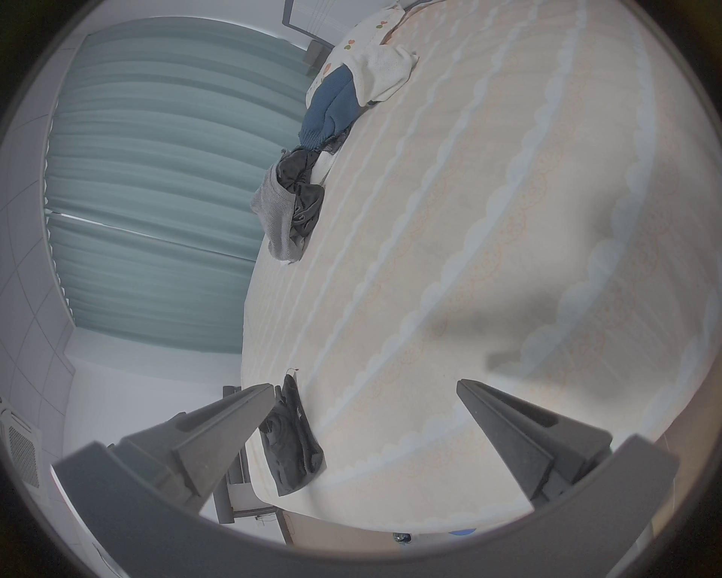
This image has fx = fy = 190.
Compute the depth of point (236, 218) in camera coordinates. roughly 1332 mm
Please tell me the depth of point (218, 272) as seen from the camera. roughly 1551 mm
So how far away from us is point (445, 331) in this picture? roughly 130 mm
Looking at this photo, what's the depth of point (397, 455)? roughly 135 mm
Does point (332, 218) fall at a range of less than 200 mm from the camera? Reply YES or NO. NO
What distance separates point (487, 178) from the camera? roughly 116 mm
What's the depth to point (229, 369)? roughly 2199 mm
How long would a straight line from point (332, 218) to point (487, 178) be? roughly 250 mm
